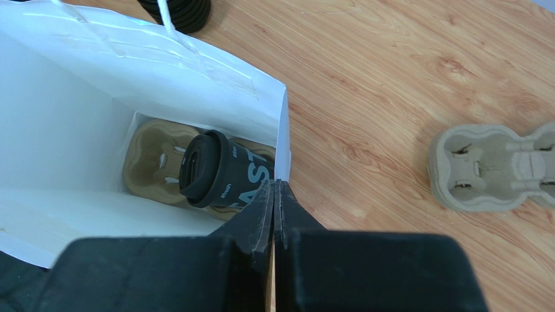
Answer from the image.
Give the depth of the lidded coffee at <214, 170> relative to the camera. I need it in inches. Tell me briefly.
Roughly 11.3 inches from the viewpoint.
how far the point at <469, 54> from the lidded coffee at <214, 170>
I need it in inches. Tell me briefly.
16.1 inches
I need to know which is nearer the camera, the point at <541, 170> or the point at <469, 54>. Answer in a sentence.
It's the point at <541, 170>.
Estimate the real-world distance between the point at <139, 167> and the point at <510, 291>. I need it in inches. Tell me briefly.
Around 20.7 inches, point to point.
distance camera the point at <181, 141>
I need it in inches. Tell me briefly.
Close to 14.9 inches.
